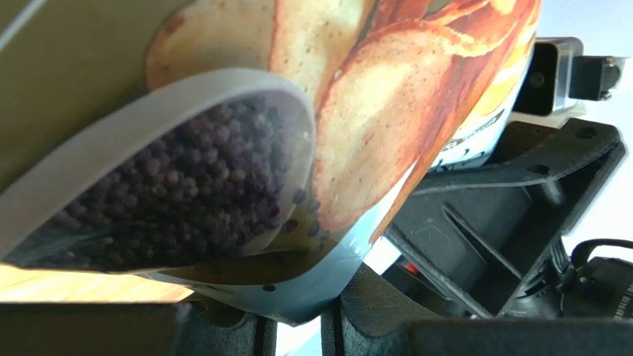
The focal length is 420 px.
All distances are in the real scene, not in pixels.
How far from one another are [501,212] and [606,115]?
620 millimetres

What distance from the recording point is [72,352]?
3.1 cm

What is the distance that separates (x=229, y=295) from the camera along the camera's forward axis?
7.9 cm

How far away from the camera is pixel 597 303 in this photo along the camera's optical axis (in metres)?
0.231

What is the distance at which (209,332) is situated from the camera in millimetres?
42

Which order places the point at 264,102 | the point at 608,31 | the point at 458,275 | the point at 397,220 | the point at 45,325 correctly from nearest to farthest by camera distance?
the point at 45,325, the point at 264,102, the point at 397,220, the point at 458,275, the point at 608,31

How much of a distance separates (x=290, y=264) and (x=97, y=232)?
0.033 metres

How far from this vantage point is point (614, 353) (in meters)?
0.033

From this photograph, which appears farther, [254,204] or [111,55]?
[254,204]

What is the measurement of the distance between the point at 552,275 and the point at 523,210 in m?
0.083

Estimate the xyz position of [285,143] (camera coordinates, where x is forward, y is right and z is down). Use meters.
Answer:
(0.068, -0.005, -0.006)

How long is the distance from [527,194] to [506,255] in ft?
0.093

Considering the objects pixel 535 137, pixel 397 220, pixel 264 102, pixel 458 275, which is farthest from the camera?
pixel 535 137

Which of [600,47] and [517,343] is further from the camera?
[600,47]

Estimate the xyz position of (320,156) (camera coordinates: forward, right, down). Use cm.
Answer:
(7.4, 0.1, -0.4)

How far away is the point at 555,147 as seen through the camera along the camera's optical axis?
18.7 centimetres

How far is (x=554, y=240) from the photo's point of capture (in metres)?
0.182

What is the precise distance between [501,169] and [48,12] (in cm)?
16.8

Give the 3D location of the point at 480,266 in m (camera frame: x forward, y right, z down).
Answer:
(0.183, 0.070, 0.038)

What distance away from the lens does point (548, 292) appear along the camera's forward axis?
0.246 meters

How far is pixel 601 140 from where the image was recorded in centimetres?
18.4

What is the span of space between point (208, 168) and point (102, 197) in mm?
15

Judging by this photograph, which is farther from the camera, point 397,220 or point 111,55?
point 397,220
